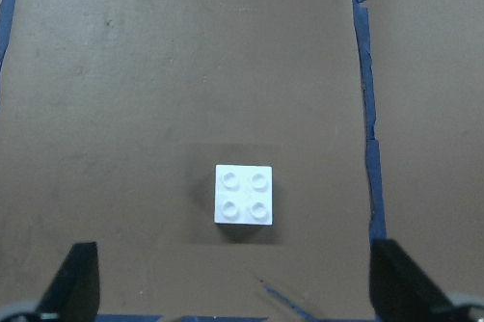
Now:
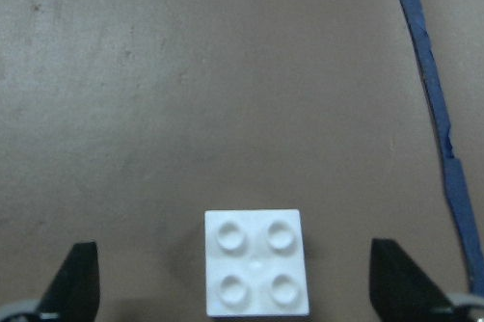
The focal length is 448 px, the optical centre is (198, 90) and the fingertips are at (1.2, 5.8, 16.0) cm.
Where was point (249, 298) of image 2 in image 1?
[239, 214]
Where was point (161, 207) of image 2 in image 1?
[189, 160]
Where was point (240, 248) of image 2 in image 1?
[235, 186]
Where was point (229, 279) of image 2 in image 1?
[228, 203]
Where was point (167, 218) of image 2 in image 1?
[192, 167]
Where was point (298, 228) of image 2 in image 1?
[270, 178]
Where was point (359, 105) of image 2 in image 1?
[318, 102]
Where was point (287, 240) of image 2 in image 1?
[263, 184]
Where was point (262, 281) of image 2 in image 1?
[247, 205]
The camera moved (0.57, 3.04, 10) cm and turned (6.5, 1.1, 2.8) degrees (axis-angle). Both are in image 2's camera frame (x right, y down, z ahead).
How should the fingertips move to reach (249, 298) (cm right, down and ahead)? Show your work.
Same point in image 1: (239, 214)
Lens distortion: small
With the camera's turn undone = (239, 214) rotated by (-6.5, -1.1, -2.8) degrees = (239, 268)
Disparity in y = 268 - 298 = -30 px
Pixels from centre = 268 - 90 = 178 px
Depth = (focal length × move down - pixels from centre × move ahead) / disparity = (448 × 3.04 - 178 × 10) / (-30) = (1361.92 - 1780) / (-30) = -418.08 / (-30) = 13.9 cm
Right of the camera = (x - centre x) × depth / focal length = (249 - 198) × 13.9 / 448 = 1.6 cm
Down from the camera = (y - centre y) × depth / focal length = (298 - 90) × 13.9 / 448 = 6.5 cm
Offset = (right, down, depth) - fingertips = (1.6, 6.5, 13.9) - (1.2, 5.8, 16.0) = (0.4, 0.7, -2.1) cm
If I closed now, would that point be between the fingertips? yes
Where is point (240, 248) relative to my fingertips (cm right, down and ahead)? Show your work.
Same point in image 1: (235, 186)
Lens distortion: small
With the camera's turn undone = (235, 186) rotated by (-6.5, -1.1, -2.8) degrees = (233, 239)
Disparity in y = 239 - 248 = -9 px, too small to triangulate
Depth by eye ≈ 14.4 cm
Right of the camera = (x - centre x) × depth / focal length = (240 - 198) × 14.4 / 448 = 1.4 cm
Down from the camera = (y - centre y) × depth / focal length = (248 - 90) × 14.4 / 448 = 5.1 cm
Offset = (right, down, depth) - fingertips = (1.4, 5.1, 14.4) - (1.2, 5.8, 16.0) = (0.2, -0.7, -1.6) cm
If I closed now, would that point be between the fingertips? yes
